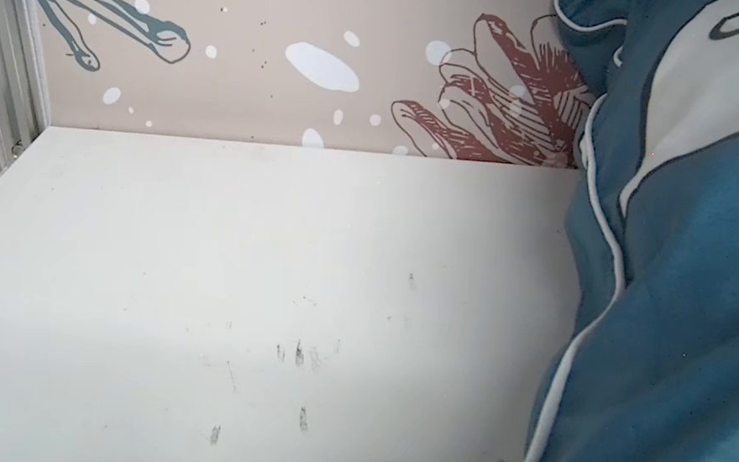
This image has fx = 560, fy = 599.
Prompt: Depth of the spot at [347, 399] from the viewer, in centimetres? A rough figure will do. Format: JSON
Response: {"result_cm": 27}

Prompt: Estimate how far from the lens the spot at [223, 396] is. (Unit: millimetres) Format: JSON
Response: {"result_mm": 252}

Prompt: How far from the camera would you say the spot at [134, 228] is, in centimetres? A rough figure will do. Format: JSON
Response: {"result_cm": 34}

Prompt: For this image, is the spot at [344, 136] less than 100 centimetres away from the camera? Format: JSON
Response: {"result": true}

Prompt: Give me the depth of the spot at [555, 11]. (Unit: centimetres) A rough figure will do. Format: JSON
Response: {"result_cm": 47}

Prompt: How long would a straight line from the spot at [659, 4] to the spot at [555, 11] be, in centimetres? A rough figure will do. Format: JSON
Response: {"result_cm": 11}

